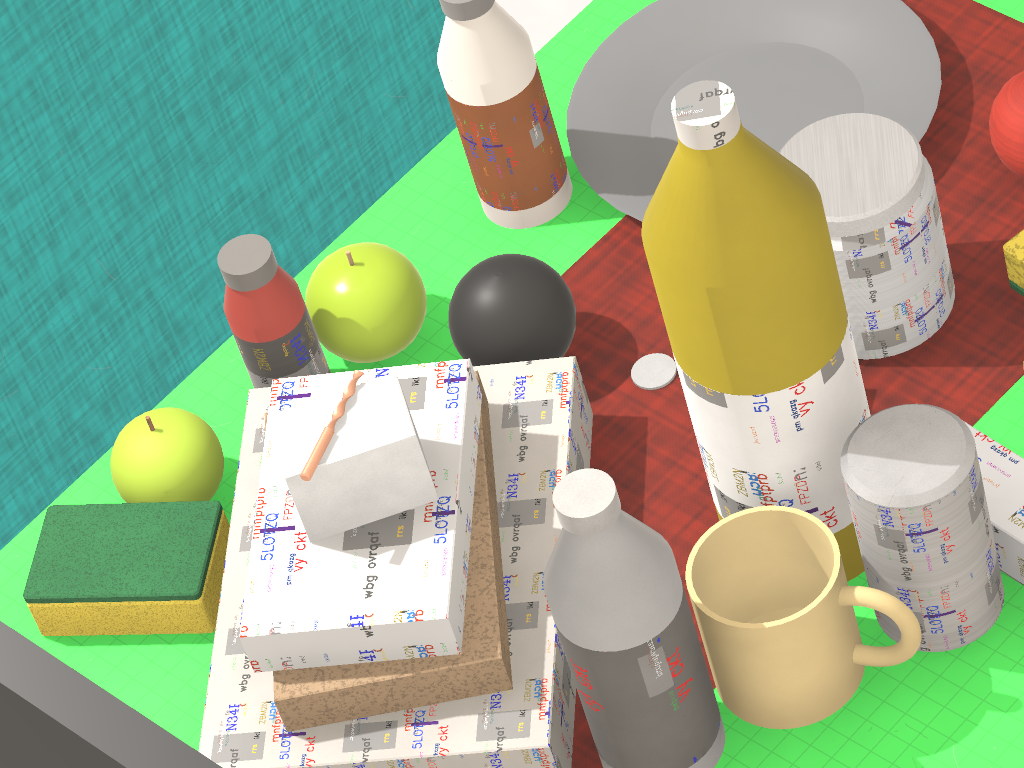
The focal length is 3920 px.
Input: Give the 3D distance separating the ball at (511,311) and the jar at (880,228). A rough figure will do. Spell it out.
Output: twenty-one centimetres
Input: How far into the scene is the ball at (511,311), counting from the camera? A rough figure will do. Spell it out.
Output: two hundred ten centimetres
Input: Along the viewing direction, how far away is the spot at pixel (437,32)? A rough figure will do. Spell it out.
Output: two hundred seventy-four centimetres
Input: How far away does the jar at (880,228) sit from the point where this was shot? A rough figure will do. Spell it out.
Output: two hundred four centimetres
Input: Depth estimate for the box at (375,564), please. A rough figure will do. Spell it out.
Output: one hundred ninety-four centimetres
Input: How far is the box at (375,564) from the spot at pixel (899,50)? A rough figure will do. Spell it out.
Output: fifty centimetres
